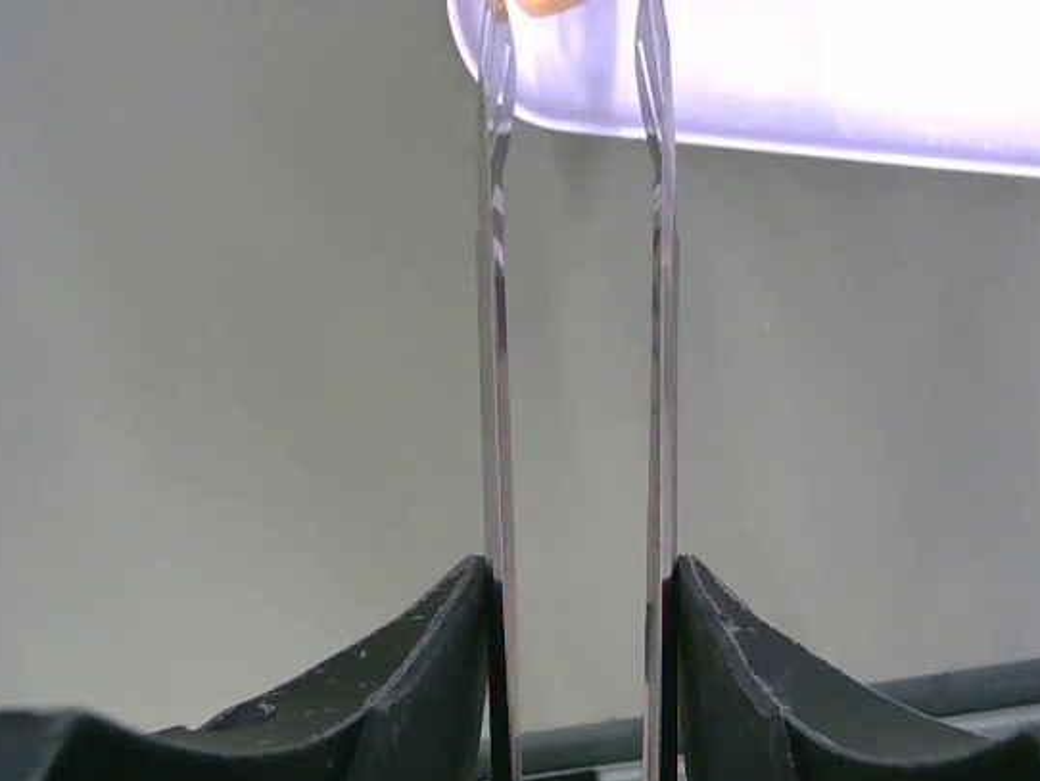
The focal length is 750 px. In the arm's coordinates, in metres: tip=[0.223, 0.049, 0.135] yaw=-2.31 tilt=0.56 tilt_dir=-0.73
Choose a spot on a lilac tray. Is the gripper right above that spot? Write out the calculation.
Lilac tray: at (948, 85)
Where the gripper would land: (587, 415)
Error right in the picture ≈ 0.110 m
Error up in the picture ≈ 0.107 m
Picture right, in the arm's axes = (cos(yaw), sin(yaw)) = (cos(-2.31), sin(-2.31)) = (-0.674, -0.739)
Picture up, in the arm's axes = (-sin(yaw), cos(yaw)) = (0.739, -0.674)
Move = error right × picture right + error up × picture up = 0.110 × (-0.674, -0.739) + 0.107 × (0.739, -0.674) = (0.005, -0.153) m
New position = tip + move = (0.223, 0.049) + (0.005, -0.153) = (0.228, -0.104) m
Distance to move = √(0.005² + (-0.153)²) = 0.153 m
Lined up (within 0.02 m)? 0.153 ≥ 0.02, so no
